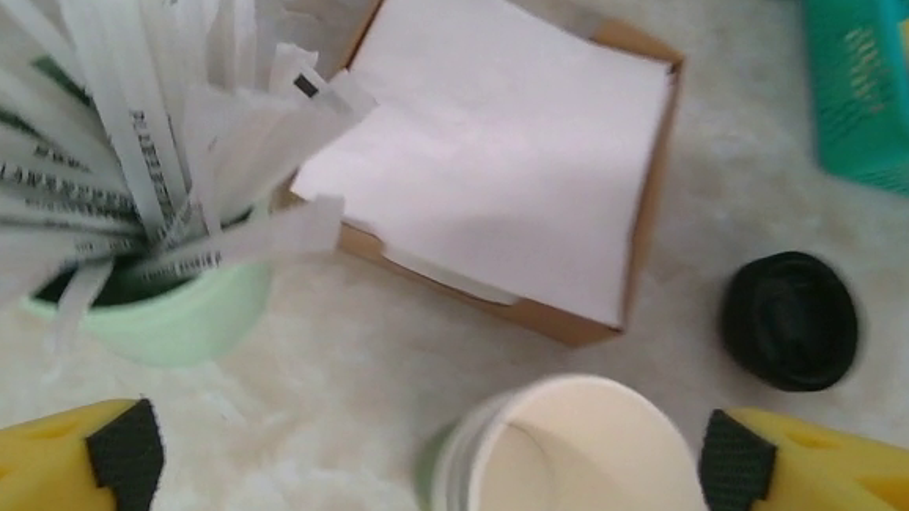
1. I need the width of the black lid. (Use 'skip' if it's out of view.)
approximately 93 mm
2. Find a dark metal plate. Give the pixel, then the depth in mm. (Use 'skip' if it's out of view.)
skip
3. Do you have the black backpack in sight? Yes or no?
no
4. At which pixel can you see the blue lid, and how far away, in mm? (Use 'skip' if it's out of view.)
skip
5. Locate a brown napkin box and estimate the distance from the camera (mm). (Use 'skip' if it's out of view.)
[516, 165], 383 mm
